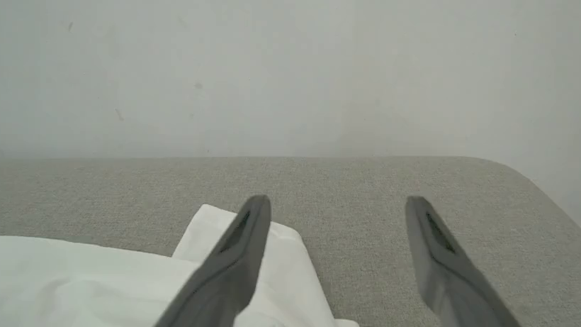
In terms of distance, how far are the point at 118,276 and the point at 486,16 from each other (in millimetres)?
528

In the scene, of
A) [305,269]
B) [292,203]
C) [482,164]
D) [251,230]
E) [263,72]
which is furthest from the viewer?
[263,72]

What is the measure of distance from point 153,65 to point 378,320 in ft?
1.505

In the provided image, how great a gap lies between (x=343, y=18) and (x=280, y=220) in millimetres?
302

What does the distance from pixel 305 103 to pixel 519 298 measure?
15.29 inches

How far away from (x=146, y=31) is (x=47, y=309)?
0.380 metres

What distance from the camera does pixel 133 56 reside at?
52.5 cm

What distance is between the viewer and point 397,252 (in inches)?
11.67

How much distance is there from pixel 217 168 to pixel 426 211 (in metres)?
0.345

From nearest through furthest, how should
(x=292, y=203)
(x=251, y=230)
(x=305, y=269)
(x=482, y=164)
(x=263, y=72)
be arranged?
(x=251, y=230) < (x=305, y=269) < (x=292, y=203) < (x=482, y=164) < (x=263, y=72)

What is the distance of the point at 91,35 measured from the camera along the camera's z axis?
0.515m

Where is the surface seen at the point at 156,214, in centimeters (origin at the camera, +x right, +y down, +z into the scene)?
(-12.0, 4.7, 33.5)

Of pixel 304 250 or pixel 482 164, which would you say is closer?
pixel 304 250

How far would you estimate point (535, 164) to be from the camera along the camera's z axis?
573 millimetres

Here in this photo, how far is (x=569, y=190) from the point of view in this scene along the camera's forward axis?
597 mm

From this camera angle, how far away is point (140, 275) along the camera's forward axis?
0.267 meters

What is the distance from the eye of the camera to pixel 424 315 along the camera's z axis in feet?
0.783

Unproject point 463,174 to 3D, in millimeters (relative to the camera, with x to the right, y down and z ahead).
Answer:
(220, 12, 419)

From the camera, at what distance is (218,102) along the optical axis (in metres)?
0.550

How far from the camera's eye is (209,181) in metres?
0.393

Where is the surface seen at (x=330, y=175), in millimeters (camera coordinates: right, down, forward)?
(49, 14, 415)

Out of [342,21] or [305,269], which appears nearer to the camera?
[305,269]
